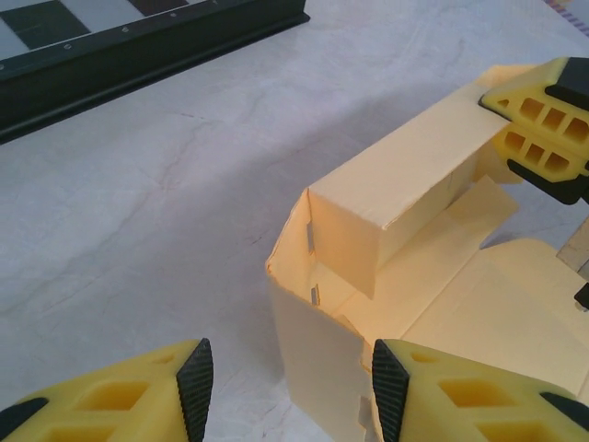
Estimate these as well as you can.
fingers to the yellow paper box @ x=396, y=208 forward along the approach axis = 5.8 centimetres
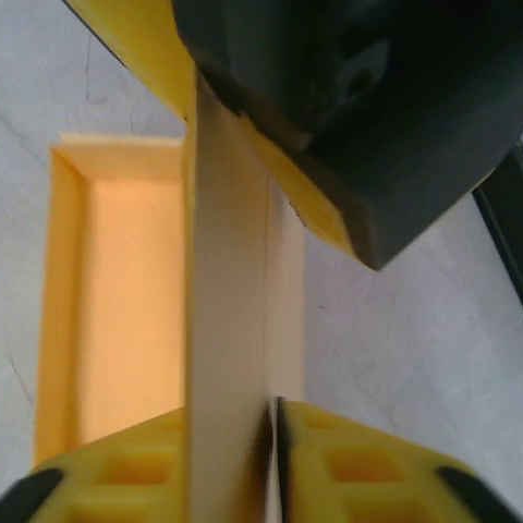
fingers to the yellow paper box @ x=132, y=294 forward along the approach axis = 12.1 centimetres
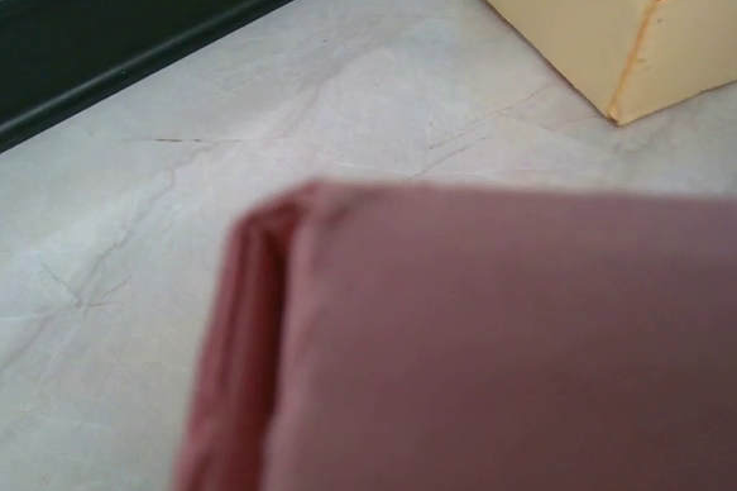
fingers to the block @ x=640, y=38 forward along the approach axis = 8.6 centimetres
